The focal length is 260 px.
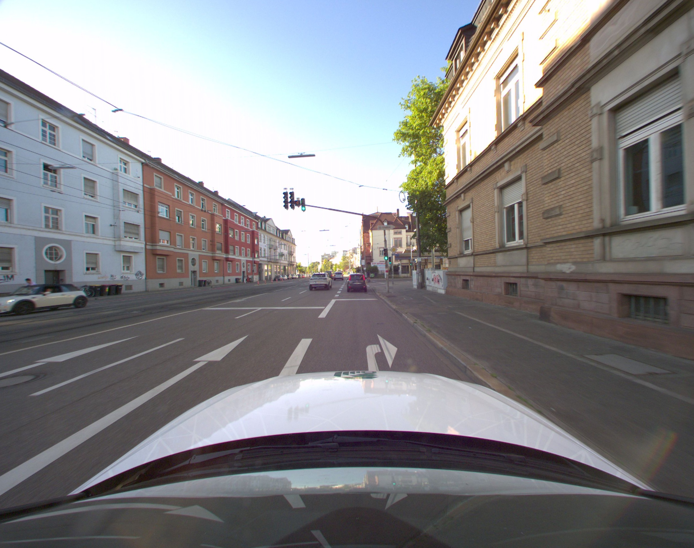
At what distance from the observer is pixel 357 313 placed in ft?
32.4

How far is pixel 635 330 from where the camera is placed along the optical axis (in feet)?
14.4

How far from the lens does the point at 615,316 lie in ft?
15.7

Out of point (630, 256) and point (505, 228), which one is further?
point (505, 228)

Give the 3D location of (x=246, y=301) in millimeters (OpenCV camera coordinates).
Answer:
(-6006, 1665, 14842)

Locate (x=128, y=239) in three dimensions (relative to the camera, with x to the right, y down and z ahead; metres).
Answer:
(-23.22, -3.36, 27.02)

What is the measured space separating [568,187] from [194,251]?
144ft

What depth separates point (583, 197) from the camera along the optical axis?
544cm

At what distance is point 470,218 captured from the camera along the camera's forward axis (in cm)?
1171

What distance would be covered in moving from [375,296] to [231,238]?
42037mm

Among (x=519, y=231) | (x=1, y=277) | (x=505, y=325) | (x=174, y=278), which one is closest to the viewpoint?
(x=505, y=325)

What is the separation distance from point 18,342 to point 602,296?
12879 mm

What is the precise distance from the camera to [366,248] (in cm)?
7800

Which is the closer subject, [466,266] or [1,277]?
[466,266]

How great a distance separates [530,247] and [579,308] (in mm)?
2829

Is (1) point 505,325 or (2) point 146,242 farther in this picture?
(2) point 146,242

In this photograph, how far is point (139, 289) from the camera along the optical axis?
2908 centimetres

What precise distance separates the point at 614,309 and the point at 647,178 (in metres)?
2.30

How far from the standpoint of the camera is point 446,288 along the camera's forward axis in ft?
48.4

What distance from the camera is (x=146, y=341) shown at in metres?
6.09

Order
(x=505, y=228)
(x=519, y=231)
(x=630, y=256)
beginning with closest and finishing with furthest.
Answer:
(x=630, y=256)
(x=519, y=231)
(x=505, y=228)

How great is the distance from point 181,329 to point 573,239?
1023cm

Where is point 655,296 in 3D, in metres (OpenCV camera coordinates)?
(4.89, 0.37, 4.18)
